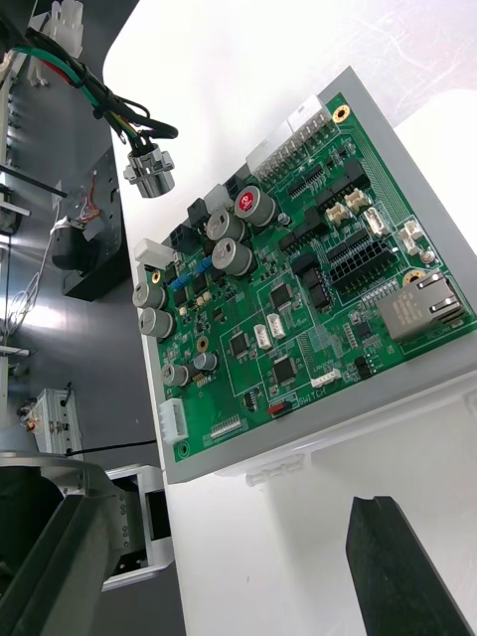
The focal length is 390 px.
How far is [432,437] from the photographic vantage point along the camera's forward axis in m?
0.280

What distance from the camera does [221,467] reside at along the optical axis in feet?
0.672

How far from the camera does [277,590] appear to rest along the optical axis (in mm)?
332

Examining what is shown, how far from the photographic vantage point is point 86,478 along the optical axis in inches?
22.22

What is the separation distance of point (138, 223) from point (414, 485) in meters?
0.518

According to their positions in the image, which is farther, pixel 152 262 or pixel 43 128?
pixel 43 128

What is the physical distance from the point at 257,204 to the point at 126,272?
1.897m

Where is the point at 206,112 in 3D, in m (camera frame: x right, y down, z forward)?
(-0.039, -0.297, 0.559)

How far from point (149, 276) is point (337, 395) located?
17.0 centimetres

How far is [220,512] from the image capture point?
39.3 centimetres

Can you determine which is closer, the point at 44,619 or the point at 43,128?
the point at 44,619

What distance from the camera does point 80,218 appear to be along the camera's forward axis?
2.065 meters

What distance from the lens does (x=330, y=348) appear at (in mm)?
173

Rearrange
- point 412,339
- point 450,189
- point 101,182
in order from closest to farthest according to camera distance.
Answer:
1. point 412,339
2. point 450,189
3. point 101,182

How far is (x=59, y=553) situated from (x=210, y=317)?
157 millimetres

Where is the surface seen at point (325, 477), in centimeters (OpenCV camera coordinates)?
(7.8, 13.4, 32.8)

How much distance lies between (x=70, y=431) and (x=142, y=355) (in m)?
0.654

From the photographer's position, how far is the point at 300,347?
0.184 m

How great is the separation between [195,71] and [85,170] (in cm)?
212.8

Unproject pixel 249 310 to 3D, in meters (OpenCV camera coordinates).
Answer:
(0.009, -0.005, 0.210)

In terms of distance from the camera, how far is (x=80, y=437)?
202.8cm

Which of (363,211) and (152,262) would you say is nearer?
(363,211)

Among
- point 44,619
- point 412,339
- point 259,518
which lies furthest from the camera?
point 259,518
